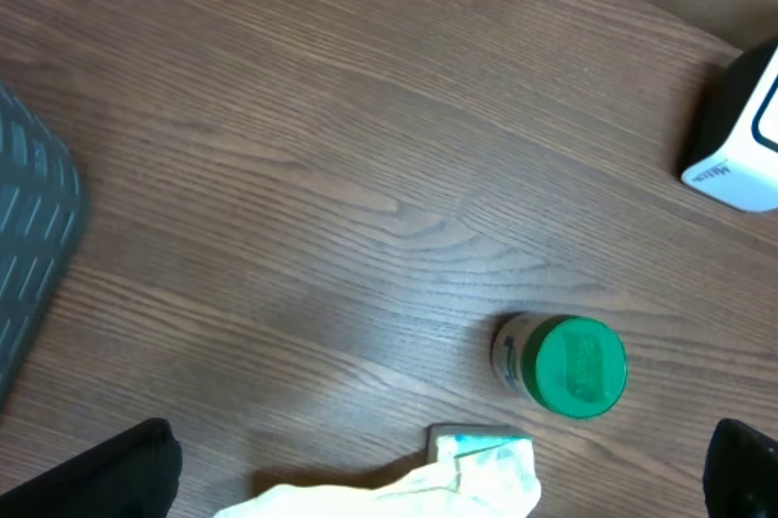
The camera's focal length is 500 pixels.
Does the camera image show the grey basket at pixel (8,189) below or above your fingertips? above
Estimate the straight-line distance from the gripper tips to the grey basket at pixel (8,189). 23.8 centimetres
